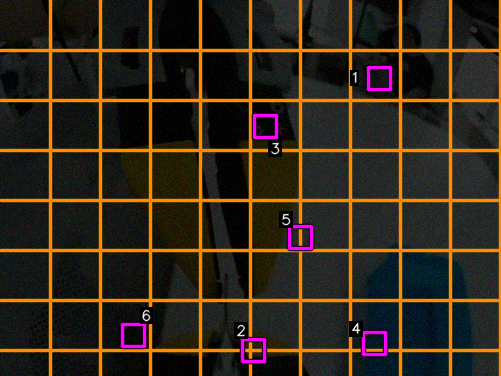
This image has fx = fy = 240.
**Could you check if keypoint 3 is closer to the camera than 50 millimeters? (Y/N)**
N

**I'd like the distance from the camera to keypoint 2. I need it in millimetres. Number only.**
80

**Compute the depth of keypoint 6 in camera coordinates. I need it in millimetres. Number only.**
156

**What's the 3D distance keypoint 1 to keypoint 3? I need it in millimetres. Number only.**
2437

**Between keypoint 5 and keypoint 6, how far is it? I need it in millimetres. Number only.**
192

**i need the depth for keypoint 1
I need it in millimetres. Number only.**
1882

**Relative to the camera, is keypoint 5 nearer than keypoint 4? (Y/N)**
N

